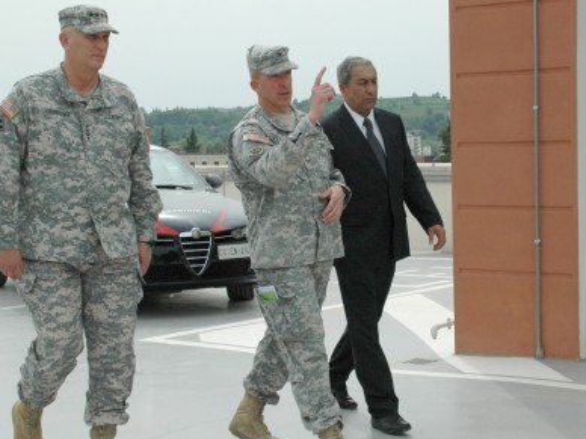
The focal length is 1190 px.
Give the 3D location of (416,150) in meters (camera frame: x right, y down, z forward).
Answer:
(0.69, -0.39, 6.72)

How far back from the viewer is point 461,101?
26.1 feet

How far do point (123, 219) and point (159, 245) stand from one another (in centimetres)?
562

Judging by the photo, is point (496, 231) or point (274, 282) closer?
point (274, 282)

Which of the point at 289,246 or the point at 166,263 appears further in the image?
the point at 166,263

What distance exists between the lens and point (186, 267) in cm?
1062

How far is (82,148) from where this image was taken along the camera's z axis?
16.3 feet

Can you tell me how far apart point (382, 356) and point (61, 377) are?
167 cm

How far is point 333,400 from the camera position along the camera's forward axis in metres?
5.16

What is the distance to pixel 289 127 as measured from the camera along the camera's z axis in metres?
5.35

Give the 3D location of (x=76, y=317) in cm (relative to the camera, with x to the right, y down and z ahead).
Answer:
(-90, 41, 497)

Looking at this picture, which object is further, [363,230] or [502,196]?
[502,196]

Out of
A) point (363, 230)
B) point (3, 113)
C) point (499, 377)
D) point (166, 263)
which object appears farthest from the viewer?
point (166, 263)

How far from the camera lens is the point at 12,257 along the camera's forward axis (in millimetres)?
4803

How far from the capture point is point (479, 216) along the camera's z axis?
26.0 feet

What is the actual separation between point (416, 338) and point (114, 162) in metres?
4.33

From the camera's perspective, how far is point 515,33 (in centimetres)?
772

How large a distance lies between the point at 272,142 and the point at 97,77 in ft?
2.64

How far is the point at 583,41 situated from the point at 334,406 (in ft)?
11.5

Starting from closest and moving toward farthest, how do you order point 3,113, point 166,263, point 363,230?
point 3,113
point 363,230
point 166,263

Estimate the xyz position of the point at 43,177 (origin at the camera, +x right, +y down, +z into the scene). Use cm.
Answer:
(-103, -17, 493)

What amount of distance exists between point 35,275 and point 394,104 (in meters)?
3.38

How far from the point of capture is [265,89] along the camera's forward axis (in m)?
5.32
